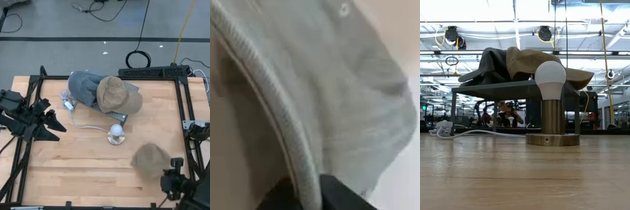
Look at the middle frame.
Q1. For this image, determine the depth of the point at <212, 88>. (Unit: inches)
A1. It's about 8 inches away.

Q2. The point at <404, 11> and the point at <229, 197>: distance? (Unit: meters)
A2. About 0.19 meters.

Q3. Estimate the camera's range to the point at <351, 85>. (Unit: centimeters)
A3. The camera is 27 centimeters from the point at <351, 85>.

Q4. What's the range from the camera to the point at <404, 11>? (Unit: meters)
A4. Estimated at 0.32 meters.

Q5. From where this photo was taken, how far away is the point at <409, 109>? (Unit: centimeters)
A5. Roughly 31 centimeters.

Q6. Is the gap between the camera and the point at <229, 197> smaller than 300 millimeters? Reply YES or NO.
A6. YES.

